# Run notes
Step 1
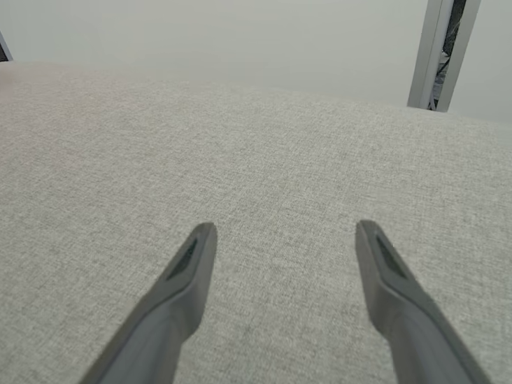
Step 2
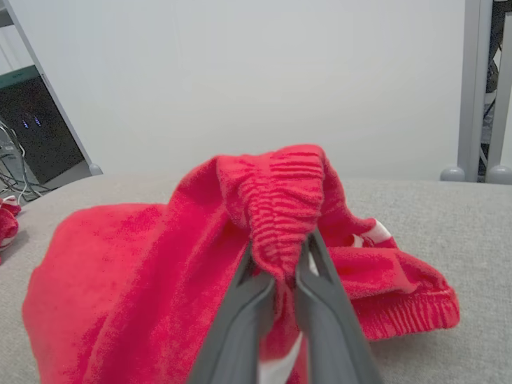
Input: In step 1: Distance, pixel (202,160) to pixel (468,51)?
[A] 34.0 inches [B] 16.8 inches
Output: B
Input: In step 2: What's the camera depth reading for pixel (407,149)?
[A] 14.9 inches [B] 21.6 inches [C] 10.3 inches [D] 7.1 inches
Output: B
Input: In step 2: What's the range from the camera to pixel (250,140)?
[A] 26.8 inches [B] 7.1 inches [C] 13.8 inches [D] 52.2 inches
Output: A
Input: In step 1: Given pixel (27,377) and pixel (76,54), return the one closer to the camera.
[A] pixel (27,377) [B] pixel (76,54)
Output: A
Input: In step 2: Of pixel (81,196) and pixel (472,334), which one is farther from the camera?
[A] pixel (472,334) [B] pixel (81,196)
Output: B
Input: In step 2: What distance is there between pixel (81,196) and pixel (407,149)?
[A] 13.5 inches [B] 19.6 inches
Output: B
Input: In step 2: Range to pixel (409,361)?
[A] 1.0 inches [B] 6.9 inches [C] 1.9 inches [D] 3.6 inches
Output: B
